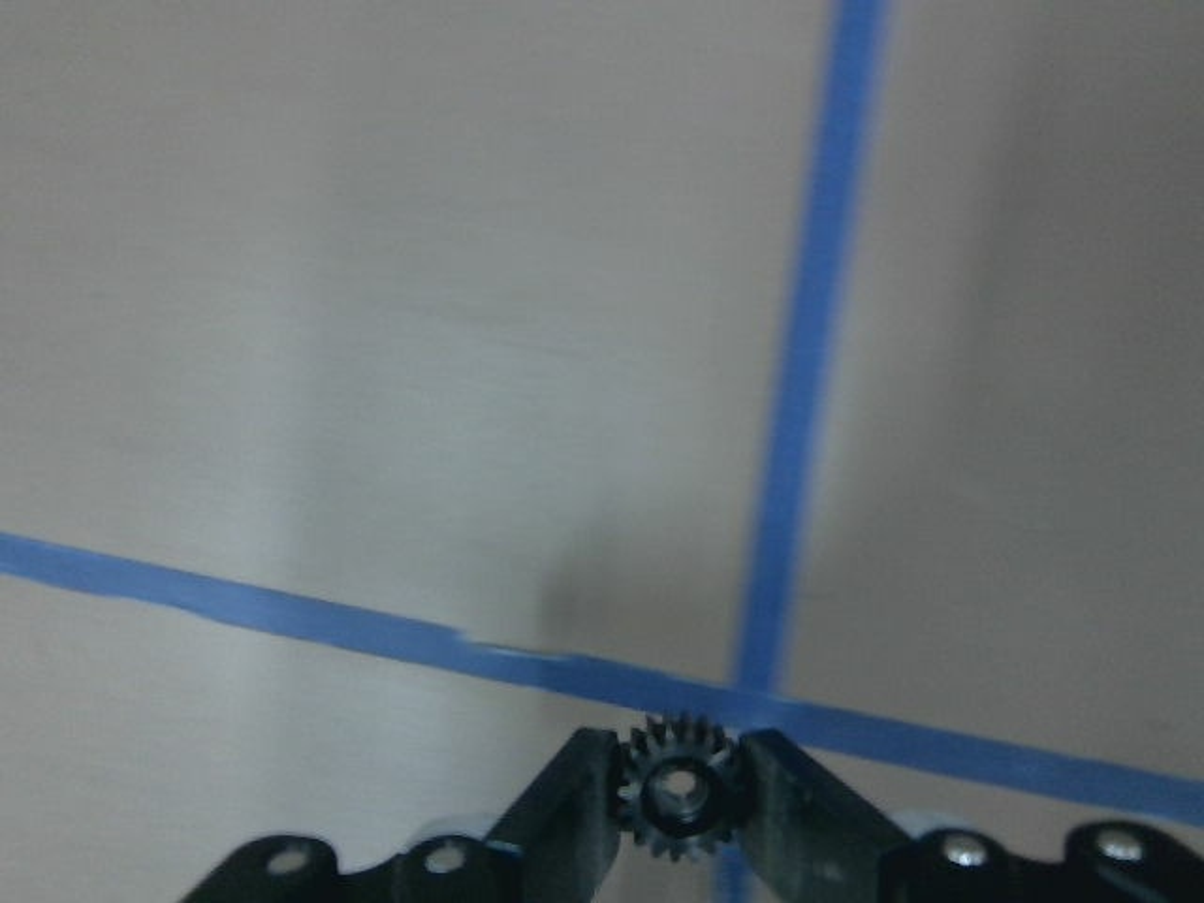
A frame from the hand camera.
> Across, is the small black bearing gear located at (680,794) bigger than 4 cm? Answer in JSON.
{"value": false}
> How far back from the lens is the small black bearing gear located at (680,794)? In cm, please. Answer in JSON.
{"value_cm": 13.7}
